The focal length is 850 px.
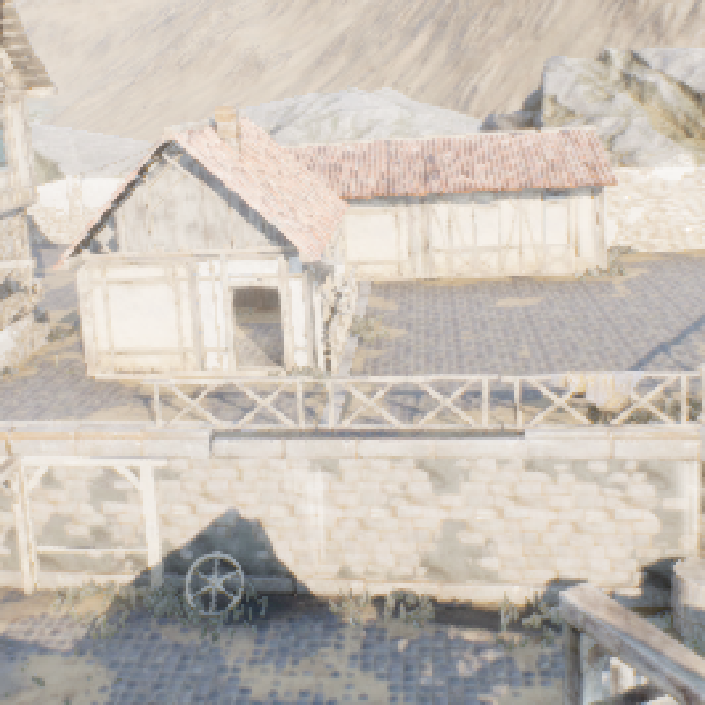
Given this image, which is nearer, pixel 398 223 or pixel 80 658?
pixel 80 658

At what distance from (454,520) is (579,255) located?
13.7 m

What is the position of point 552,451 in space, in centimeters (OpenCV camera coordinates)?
(360, 168, 1646)

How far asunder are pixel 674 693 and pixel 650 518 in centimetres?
1145

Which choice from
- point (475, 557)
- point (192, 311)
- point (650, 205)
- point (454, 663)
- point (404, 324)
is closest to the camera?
point (454, 663)

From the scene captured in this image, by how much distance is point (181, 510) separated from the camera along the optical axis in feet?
57.9

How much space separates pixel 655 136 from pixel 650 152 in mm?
1080

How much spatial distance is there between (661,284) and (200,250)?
48.2ft

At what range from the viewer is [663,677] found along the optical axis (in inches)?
235

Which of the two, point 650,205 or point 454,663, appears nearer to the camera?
point 454,663

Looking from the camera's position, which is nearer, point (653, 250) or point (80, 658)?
point (80, 658)

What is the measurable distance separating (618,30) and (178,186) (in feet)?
155

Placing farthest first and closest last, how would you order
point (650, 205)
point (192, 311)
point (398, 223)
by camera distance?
point (650, 205) → point (398, 223) → point (192, 311)

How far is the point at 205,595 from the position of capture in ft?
59.1

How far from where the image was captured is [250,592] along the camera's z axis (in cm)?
1783

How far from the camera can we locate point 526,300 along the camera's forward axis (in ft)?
83.9

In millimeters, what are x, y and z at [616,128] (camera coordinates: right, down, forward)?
(10483, -9160, 34004)

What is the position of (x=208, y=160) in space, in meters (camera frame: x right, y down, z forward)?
(-3.21, -4.29, 18.09)

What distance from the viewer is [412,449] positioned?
16.7 meters

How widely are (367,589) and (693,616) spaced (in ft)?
18.9

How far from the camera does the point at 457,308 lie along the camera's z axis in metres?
25.1

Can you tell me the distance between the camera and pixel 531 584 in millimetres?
17444

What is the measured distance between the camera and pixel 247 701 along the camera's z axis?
1516cm
